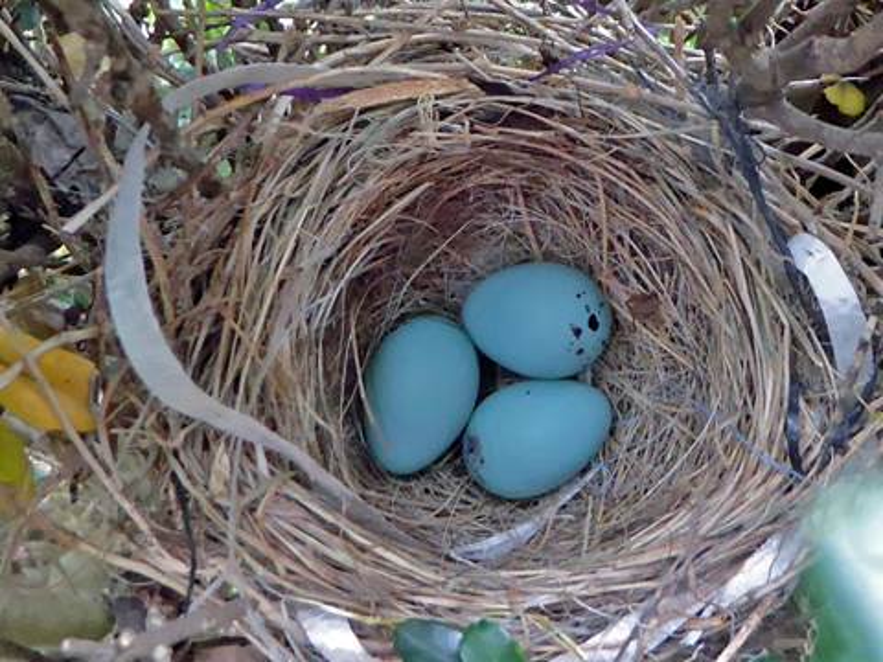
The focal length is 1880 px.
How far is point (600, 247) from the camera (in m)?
0.284
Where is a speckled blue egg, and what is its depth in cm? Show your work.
Pixel: (418, 394)
Edges: (394, 473), (444, 319)
Size in pixels = √((444 - 394)² + (473 - 319)²) = 162 px
Real size ≈ 2.5 cm
Depth = focal length · real size / size in pixels = 1880 · 2.5 / 162 = 29.0 cm
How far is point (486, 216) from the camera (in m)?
0.287
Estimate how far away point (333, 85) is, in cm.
24.7
